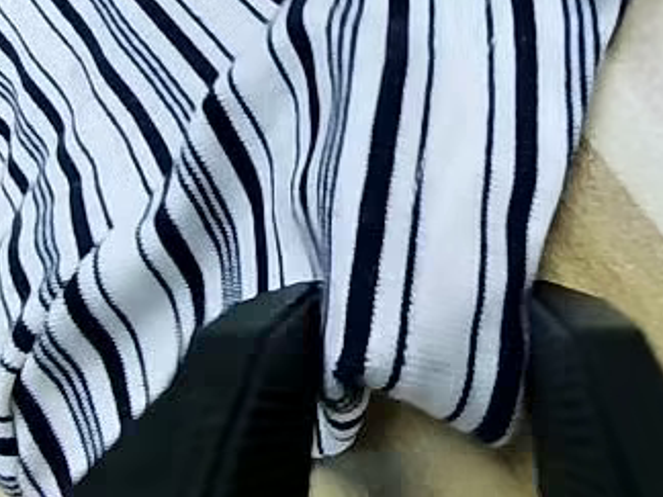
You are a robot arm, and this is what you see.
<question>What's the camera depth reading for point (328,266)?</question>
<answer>9.9cm</answer>
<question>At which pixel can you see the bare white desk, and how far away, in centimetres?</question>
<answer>I can't tell, because I don't see any bare white desk.</answer>
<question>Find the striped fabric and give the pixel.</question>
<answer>(393,140)</answer>
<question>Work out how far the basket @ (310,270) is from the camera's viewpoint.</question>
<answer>I can't tell, because I don't see any basket.</answer>
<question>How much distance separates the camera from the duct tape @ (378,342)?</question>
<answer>This photo doesn't show any duct tape.</answer>
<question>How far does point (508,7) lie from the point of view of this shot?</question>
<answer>9.2cm</answer>
